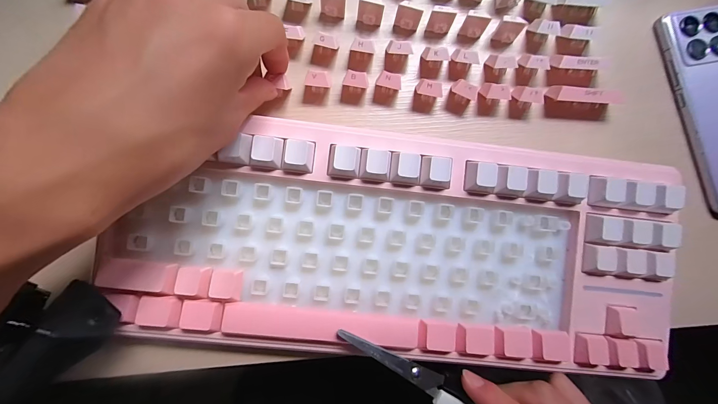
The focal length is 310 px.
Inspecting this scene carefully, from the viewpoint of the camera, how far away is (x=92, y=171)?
10.8 centimetres

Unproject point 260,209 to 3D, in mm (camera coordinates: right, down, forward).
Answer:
(-61, 5, 190)

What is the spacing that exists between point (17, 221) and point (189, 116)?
0.209 ft

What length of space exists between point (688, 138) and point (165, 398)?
4.129 ft

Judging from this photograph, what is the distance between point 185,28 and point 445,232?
6.63 inches

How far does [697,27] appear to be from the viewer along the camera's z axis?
0.739ft

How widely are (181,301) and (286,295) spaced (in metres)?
0.06

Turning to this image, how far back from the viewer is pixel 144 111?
4.43 inches

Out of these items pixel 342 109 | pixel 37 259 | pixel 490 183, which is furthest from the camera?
pixel 342 109

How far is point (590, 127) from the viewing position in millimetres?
234

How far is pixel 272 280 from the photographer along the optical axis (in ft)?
0.62

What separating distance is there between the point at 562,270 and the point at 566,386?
0.229 ft

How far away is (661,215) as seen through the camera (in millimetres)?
199

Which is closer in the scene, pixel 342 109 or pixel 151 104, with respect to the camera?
pixel 151 104

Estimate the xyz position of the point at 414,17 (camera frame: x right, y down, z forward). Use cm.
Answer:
(4.0, -13.2, 21.8)

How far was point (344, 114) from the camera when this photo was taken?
220 millimetres

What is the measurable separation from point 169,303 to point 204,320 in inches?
0.88

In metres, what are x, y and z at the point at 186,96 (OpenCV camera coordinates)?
(-0.068, -0.042, 0.120)

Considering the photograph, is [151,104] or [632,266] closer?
[151,104]

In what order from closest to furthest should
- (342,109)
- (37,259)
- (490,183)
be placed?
1. (37,259)
2. (490,183)
3. (342,109)

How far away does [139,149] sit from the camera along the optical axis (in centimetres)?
11.4

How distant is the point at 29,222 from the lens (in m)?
0.10

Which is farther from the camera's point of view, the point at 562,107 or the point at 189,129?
the point at 562,107
